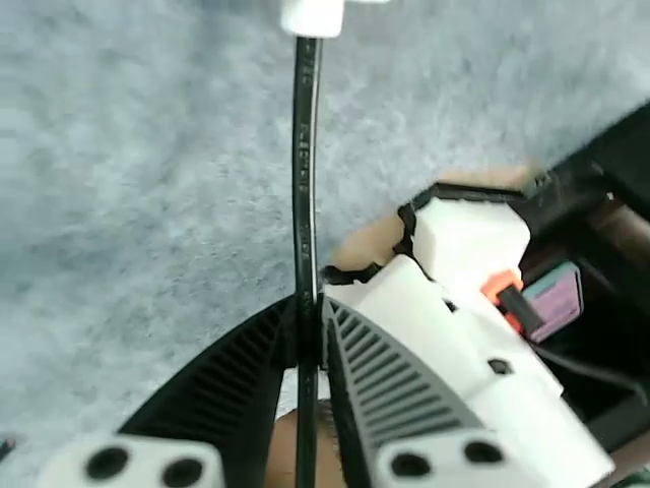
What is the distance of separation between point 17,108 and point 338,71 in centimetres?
7.5

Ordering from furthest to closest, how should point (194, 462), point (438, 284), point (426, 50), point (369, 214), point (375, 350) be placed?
point (438, 284), point (369, 214), point (426, 50), point (375, 350), point (194, 462)

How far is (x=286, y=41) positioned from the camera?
0.110 metres

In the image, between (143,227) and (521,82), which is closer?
(143,227)

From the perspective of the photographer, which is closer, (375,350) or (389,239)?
(375,350)

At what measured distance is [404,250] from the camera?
0.197 metres

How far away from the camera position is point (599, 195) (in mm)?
216

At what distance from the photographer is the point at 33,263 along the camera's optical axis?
0.125 metres

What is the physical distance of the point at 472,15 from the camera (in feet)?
0.413

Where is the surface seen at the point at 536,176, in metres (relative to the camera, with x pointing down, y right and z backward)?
(-0.029, 0.091, -0.198)

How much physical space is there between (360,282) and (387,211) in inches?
1.36

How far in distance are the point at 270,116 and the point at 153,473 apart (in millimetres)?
88

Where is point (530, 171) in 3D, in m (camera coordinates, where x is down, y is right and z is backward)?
(-0.031, 0.087, -0.194)

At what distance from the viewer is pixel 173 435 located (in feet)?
0.267

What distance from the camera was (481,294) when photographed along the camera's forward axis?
213mm

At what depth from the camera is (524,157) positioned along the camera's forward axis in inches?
7.28

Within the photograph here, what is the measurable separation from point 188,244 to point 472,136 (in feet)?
0.340

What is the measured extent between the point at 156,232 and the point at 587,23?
14.9 cm

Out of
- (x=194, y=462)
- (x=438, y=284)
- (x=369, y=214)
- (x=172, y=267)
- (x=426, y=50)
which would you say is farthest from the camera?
(x=438, y=284)

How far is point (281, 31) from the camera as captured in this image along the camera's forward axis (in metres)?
0.108

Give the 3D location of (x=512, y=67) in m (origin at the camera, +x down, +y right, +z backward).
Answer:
(-0.056, 0.059, -0.146)

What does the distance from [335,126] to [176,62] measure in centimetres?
4.8

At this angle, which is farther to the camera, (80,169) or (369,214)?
(369,214)
